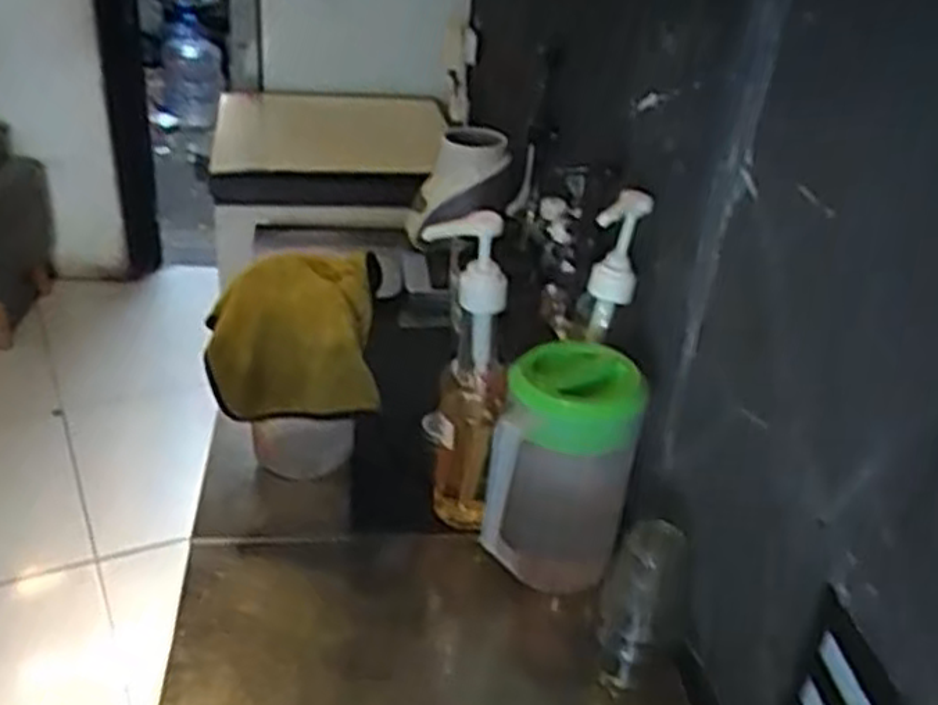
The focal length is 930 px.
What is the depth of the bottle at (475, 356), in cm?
94.0
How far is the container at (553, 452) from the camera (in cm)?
90.2
